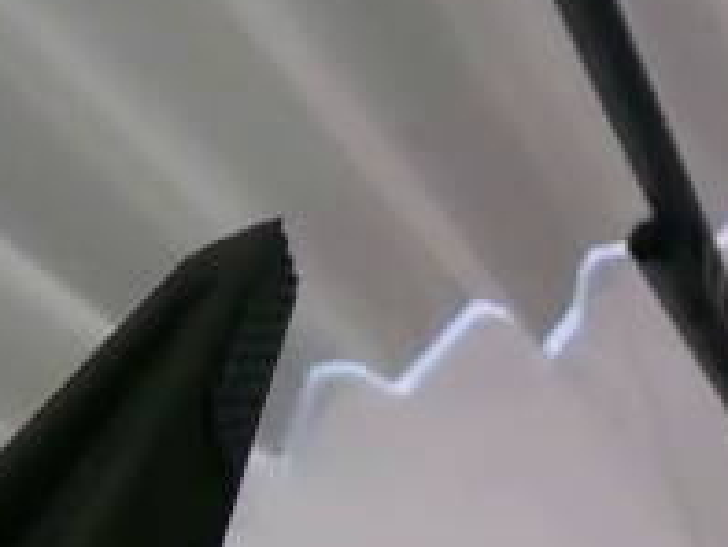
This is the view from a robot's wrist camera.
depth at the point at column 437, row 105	1.24m.
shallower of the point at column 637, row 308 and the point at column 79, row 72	The point at column 79, row 72.
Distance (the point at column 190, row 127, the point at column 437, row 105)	0.24m.
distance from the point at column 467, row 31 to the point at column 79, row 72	0.36m.
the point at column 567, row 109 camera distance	1.27m.
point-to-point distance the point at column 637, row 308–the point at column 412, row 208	0.30m.
